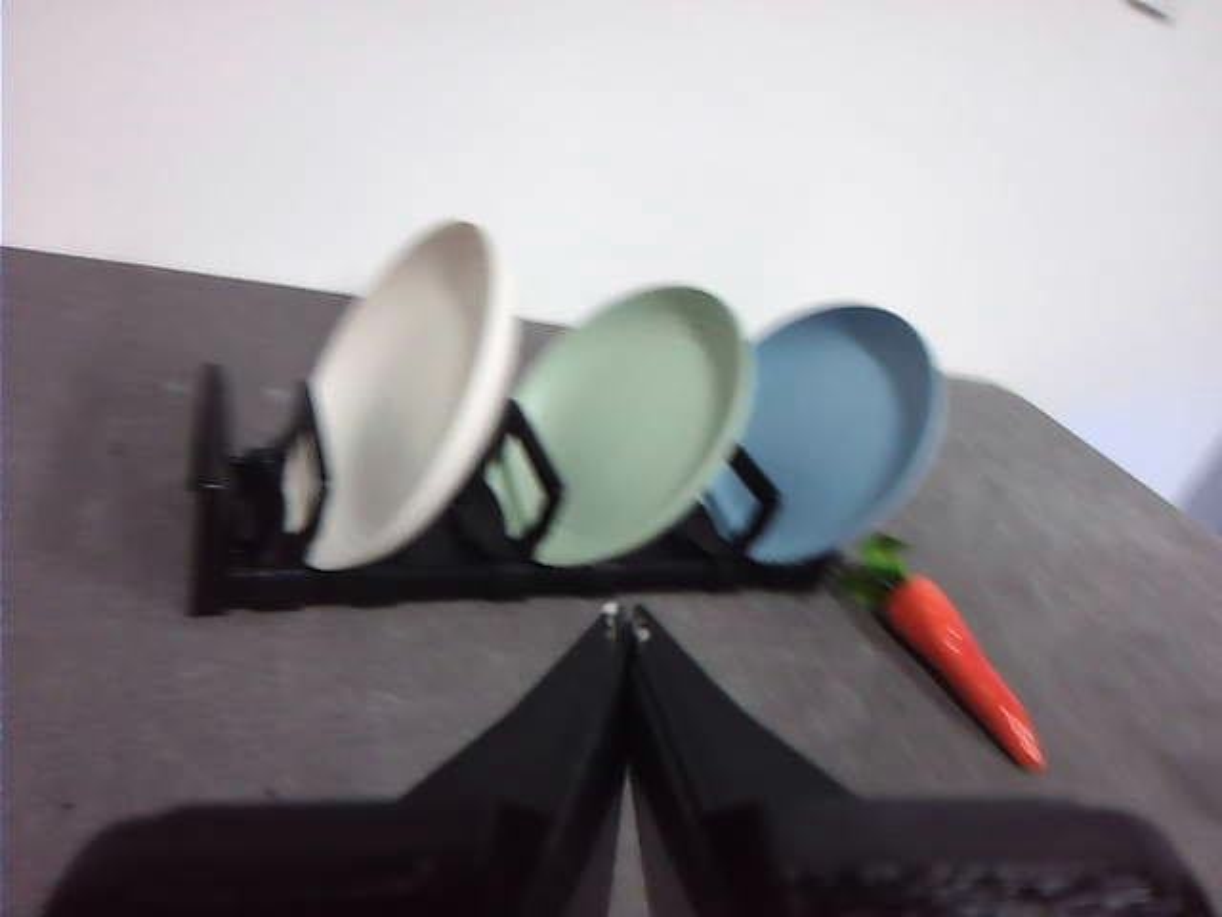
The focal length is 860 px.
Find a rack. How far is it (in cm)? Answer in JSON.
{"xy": [249, 564], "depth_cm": 43.6}
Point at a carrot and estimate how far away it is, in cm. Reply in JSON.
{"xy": [913, 606], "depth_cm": 59.1}
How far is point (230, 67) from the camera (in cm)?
66.0
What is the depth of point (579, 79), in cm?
77.5
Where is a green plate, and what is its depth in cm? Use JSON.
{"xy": [634, 402], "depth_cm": 56.0}
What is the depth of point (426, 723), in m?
0.414
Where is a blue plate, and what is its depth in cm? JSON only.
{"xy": [850, 402], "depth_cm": 60.6}
